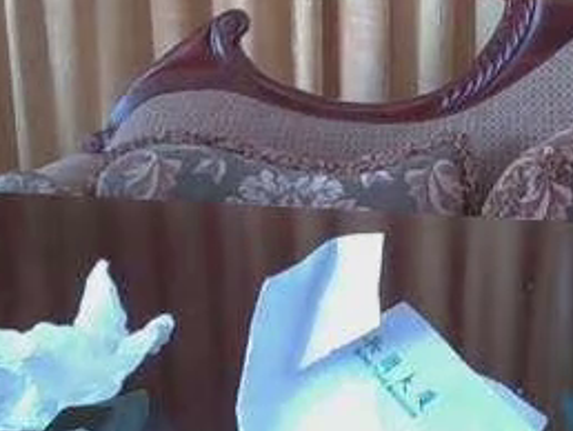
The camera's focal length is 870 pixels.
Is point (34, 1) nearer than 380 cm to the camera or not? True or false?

True.

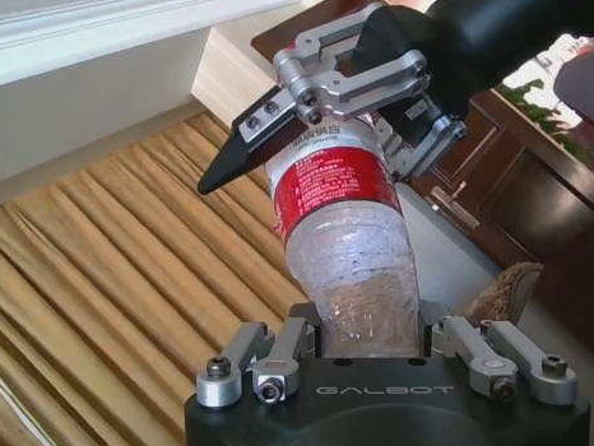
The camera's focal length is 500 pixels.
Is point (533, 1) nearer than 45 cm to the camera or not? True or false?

True.

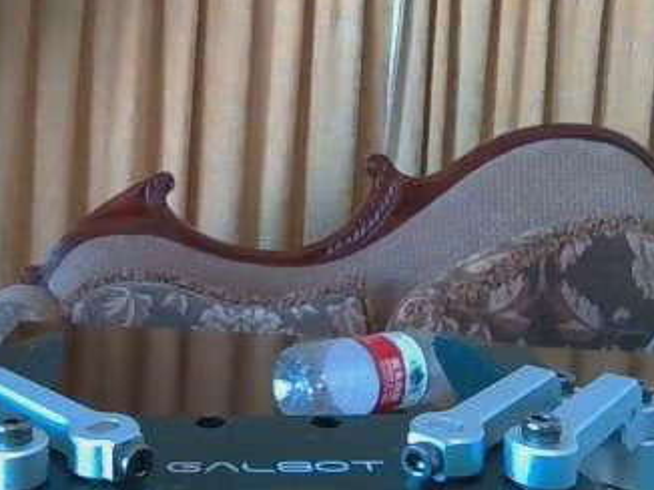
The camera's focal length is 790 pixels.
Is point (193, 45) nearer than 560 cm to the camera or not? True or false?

True.

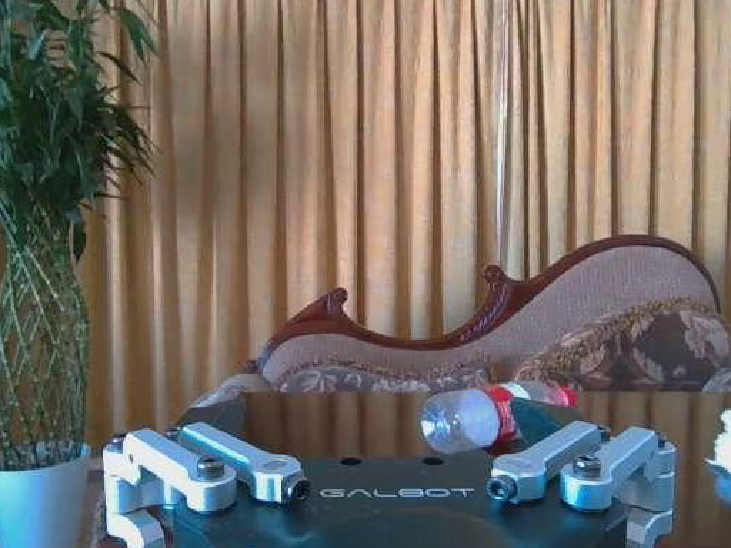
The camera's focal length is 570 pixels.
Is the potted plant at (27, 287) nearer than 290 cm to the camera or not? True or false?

True.

